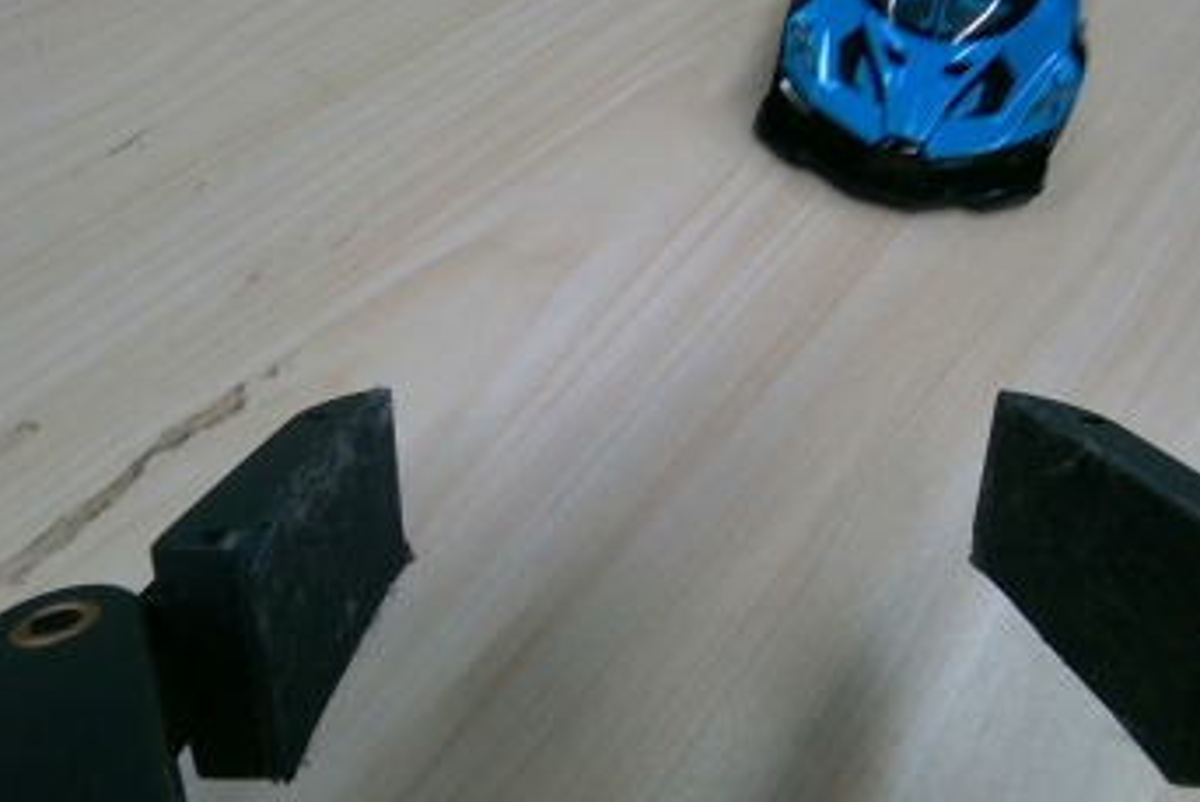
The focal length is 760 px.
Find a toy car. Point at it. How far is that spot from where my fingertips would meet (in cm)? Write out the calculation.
Where the fingertips would meet: pixel (687, 432), depth ≈ 11.4 cm
Toy car: pixel (918, 103), depth ≈ 16.7 cm
Forward = object depth − fingertip depth = 16.7 − 11.4 = 5.3 cm
Right of the fingertips ≈ 5.6 cm
Down from the fingertips ≈ -6.9 cm
Straight-line distance = √(forward² + right² + down²) = √(5.3² + 5.6² + (-6.9)²) = 10.3 cm
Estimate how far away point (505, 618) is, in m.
0.123
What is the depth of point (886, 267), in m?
0.165
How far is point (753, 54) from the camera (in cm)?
20.6
